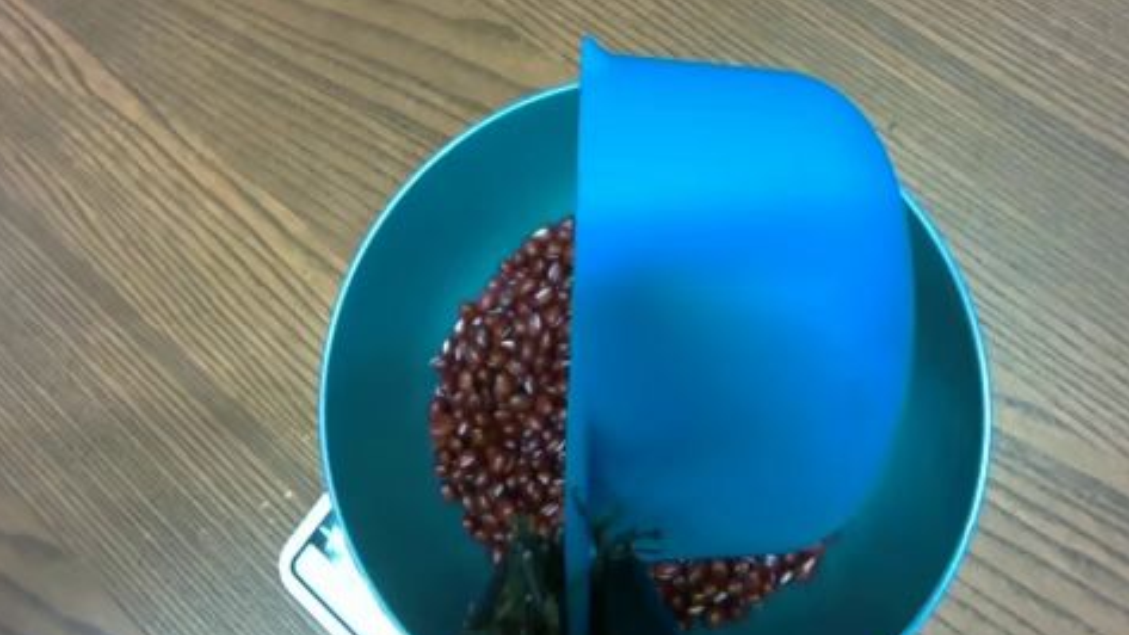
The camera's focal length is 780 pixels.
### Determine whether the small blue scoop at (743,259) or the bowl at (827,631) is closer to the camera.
The small blue scoop is nearer.

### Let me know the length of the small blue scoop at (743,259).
Roughly 7.1 cm at its longest.

